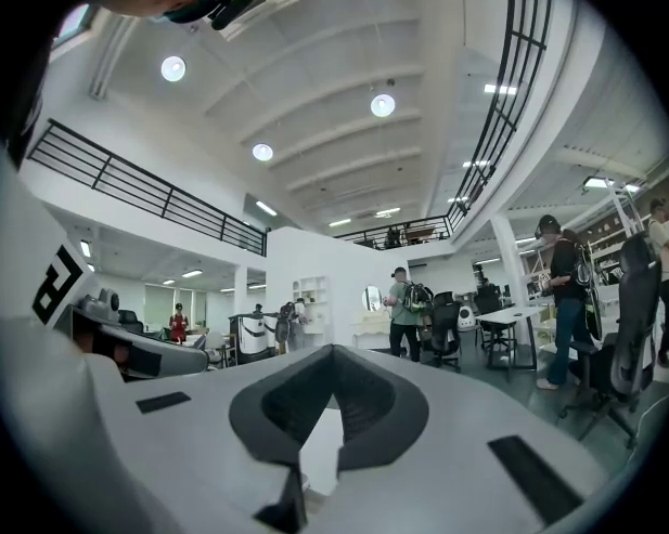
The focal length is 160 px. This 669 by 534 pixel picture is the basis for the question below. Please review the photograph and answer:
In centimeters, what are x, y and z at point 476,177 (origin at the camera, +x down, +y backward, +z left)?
(-213.1, -283.1, -333.1)

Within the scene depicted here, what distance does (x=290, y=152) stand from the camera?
14.854ft

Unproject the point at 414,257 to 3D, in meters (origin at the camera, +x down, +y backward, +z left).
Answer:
(-0.296, -4.614, -2.407)

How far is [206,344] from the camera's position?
1934mm

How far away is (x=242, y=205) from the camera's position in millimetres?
4447

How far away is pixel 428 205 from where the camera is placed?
18.277 ft

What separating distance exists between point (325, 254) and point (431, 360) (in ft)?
10.55

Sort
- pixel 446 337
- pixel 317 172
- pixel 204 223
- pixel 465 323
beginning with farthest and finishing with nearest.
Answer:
pixel 317 172
pixel 204 223
pixel 465 323
pixel 446 337

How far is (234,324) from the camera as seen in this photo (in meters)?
3.09

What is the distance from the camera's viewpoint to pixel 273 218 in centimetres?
656.4

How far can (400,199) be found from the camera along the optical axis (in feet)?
22.17

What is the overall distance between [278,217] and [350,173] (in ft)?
10.93

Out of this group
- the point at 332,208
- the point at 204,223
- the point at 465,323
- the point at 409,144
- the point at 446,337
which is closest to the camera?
the point at 446,337

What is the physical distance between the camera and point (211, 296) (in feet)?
20.78

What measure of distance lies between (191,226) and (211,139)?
2535 mm

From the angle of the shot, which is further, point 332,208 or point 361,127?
point 332,208

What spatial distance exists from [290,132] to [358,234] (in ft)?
13.13

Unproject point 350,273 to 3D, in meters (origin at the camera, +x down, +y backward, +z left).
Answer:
(0.153, -3.823, -0.382)

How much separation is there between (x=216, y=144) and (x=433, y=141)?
239.17 inches

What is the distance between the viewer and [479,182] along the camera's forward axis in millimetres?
2770

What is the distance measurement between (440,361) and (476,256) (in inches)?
175.30

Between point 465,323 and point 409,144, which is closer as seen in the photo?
point 465,323

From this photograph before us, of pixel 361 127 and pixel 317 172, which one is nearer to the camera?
pixel 361 127
